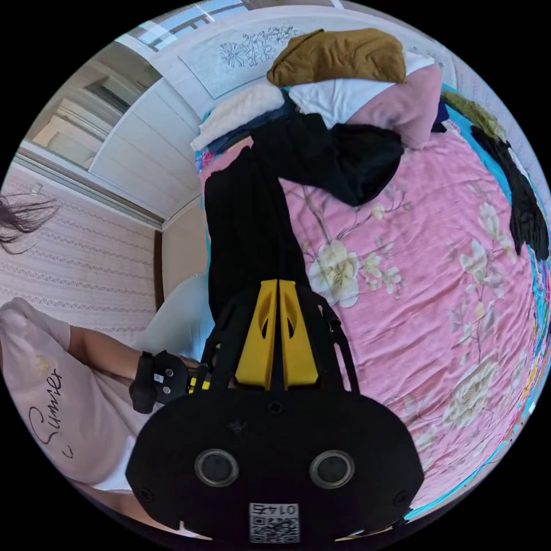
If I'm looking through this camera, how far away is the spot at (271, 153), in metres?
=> Approx. 0.260 metres
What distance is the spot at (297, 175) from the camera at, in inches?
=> Approx. 10.0 inches
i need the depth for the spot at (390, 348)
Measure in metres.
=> Approx. 0.195 metres
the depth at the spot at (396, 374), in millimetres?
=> Approx. 183 millimetres
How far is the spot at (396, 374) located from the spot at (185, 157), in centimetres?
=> Approx. 144.3 centimetres
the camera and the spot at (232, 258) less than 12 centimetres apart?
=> No
